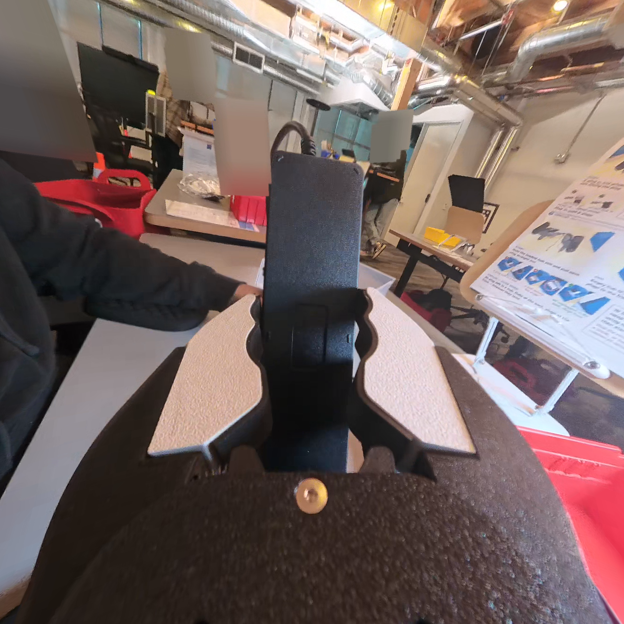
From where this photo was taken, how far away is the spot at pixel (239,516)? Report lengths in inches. Somewhere near 1.8 inches.
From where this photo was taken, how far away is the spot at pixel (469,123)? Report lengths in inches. Somewhere near 170.8 inches.
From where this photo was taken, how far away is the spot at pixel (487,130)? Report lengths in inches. Somewhere near 178.0 inches.
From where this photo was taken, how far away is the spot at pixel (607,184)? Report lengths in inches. Somewhere near 17.2 inches.
